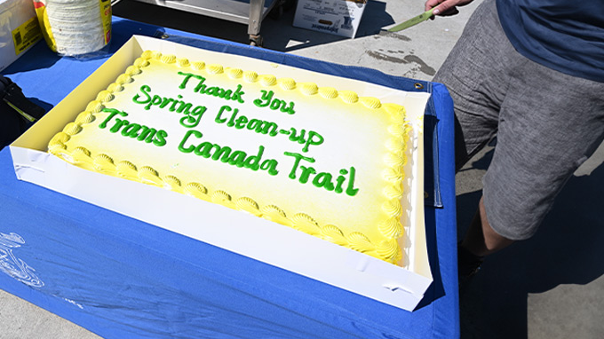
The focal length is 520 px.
I'd like the distance from the camera to the white cake box @ x=223, y=216. -> 30.4 in
The point at x=75, y=195 and the point at x=527, y=116: which is further from the camera? -> The point at x=527, y=116
From the camera, how far is the point at x=361, y=122? -> 40.0 in
Under 20 in from the camera, the point at x=573, y=122? -> No
